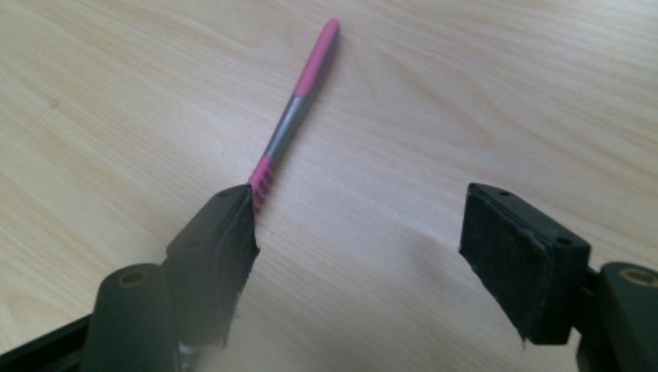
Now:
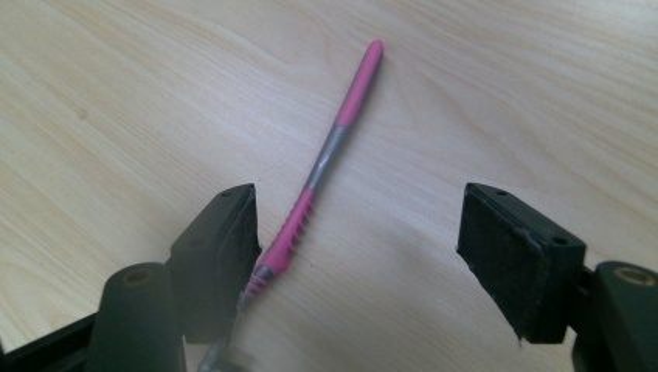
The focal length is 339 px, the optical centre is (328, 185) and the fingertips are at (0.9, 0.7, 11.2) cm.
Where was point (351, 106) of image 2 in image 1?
[308, 77]
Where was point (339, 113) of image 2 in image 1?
[297, 85]
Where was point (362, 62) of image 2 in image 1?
[318, 40]
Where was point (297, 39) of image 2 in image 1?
[260, 25]
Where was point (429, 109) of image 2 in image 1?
[387, 81]
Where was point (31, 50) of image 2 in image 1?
[8, 48]
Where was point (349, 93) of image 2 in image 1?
[307, 67]
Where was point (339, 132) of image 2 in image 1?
[296, 102]
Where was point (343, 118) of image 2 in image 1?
[301, 89]
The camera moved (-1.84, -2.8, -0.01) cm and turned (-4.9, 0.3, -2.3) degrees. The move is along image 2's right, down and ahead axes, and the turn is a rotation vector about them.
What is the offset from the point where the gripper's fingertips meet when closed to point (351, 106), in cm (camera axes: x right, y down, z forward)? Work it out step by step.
Same point in image 1: (308, 77)
Lens distortion: small
Corrected for the turn = (308, 77) rotated by (4.9, -0.3, 2.3) degrees = (311, 43)
Disparity in y = 43 - 106 = -63 px
Pixels from centre = 43 - 185 = -142 px
Depth = (focal length * move down - pixels from centre * move ahead) / disparity = (339 * (-2.8) - (-142) * (-0.01)) / (-63) = (-949.2 - 1.42) / (-63) = -950.62 / (-63) = 15.1 cm
Right of the camera = (x - centre x) * depth / focal length = (351 - 328) * 15.1 / 339 = 1.0 cm
Down from the camera = (y - centre y) * depth / focal length = (106 - 185) * 15.1 / 339 = -3.5 cm
From the fingertips = (right, down, depth) - fingertips = (1.0, -3.5, 15.1) - (0.9, 0.7, 11.2) = (0.1, -4.2, 3.9) cm
Between the fingers? no
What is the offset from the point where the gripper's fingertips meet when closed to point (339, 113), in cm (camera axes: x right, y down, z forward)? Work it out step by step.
Same point in image 1: (297, 85)
Lens distortion: small
Corrected for the turn = (297, 85) rotated by (4.9, -0.3, 2.3) degrees = (299, 51)
Disparity in y = 51 - 113 = -62 px
Pixels from centre = 51 - 185 = -134 px
Depth = (focal length * move down - pixels from centre * move ahead) / disparity = (339 * (-2.8) - (-134) * (-0.01)) / (-62) = (-949.2 - 1.34) / (-62) = -950.54 / (-62) = 15.3 cm
Right of the camera = (x - centre x) * depth / focal length = (339 - 328) * 15.3 / 339 = 0.5 cm
Down from the camera = (y - centre y) * depth / focal length = (113 - 185) * 15.3 / 339 = -3.2 cm
From the fingertips = (right, down, depth) - fingertips = (0.5, -3.2, 15.3) - (0.9, 0.7, 11.2) = (-0.4, -3.9, 4.1) cm
Between the fingers? no
